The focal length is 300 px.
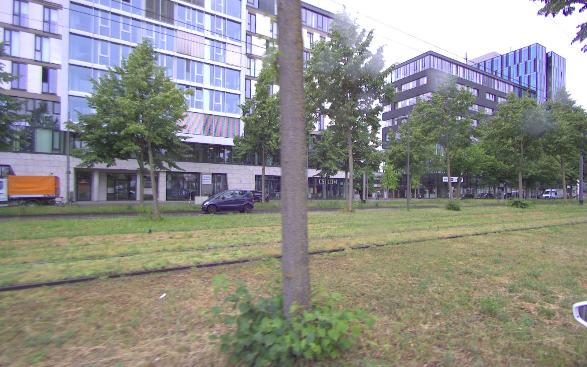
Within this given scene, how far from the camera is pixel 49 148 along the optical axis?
30319mm

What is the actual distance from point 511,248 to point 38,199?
27.4 metres

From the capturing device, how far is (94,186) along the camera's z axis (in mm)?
32485

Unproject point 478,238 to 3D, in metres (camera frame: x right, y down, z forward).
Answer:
(5.14, 1.42, 8.47)

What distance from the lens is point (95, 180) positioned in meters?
32.5

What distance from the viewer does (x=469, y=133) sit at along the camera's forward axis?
76.9 ft

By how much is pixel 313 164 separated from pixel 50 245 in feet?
23.6

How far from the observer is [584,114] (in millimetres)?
31771

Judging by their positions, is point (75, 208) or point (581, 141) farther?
point (581, 141)

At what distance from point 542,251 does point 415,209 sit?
11.6 m

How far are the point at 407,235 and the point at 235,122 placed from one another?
1261 inches

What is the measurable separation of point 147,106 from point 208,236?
7770 mm

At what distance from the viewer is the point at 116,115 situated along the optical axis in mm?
19480

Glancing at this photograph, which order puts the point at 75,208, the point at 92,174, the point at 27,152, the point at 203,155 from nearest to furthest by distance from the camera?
the point at 75,208 → the point at 27,152 → the point at 92,174 → the point at 203,155

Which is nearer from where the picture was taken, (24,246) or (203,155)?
(24,246)

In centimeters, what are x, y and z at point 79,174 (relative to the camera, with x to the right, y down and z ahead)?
(-2606, -131, 3628)

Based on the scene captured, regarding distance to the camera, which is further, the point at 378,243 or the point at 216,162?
the point at 216,162

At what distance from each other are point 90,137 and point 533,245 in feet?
80.4

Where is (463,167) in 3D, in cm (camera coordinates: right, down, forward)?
(2274, -238, 4080)

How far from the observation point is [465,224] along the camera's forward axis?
11245mm

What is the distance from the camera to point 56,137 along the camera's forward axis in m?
30.5

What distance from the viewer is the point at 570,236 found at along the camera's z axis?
9220 millimetres

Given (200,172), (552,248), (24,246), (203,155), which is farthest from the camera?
(203,155)
